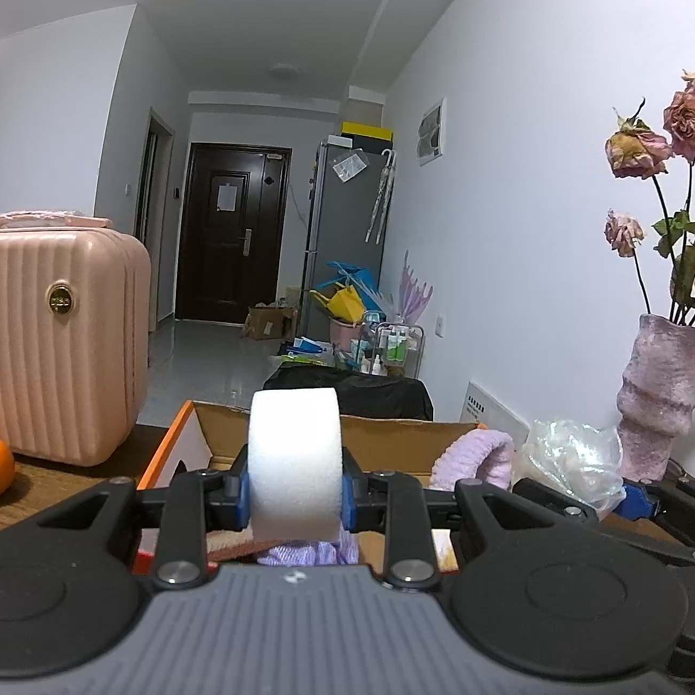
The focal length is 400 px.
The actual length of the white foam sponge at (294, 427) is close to 5.1 cm.
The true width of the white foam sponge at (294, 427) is 2.9 cm.
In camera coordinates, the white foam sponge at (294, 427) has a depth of 12.6 cm.
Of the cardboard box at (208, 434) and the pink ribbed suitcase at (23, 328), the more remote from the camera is the cardboard box.
